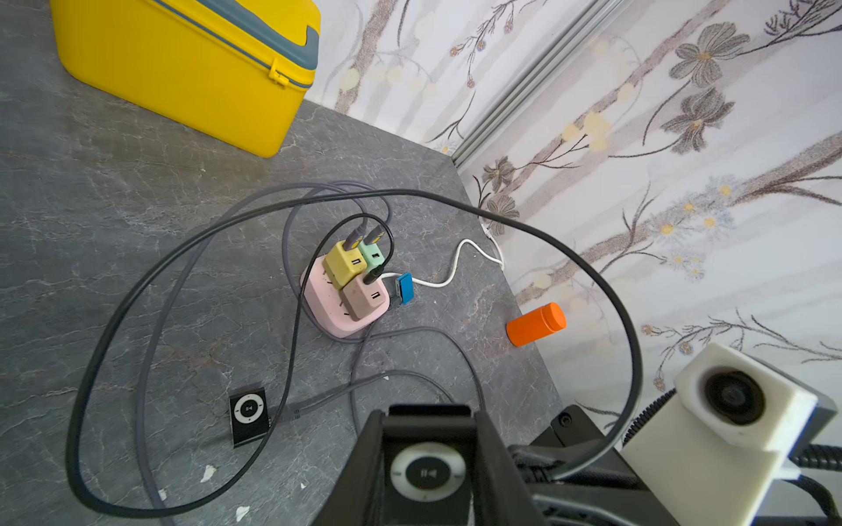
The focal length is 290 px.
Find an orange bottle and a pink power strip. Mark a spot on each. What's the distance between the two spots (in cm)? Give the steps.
Orange bottle: at (542, 322), depth ≈ 57.9 cm
Pink power strip: at (322, 298), depth ≈ 34.2 cm
Difference across the image ≈ 35.4 cm
Depth difference = 57.9 − 34.2 = 23.7 cm
Straight-line distance = √(difference across the image² + depth difference²) = √(35.4² + 23.7²) = 42.6 cm
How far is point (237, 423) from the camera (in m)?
0.25
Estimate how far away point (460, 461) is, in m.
0.07
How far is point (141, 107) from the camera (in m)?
0.33
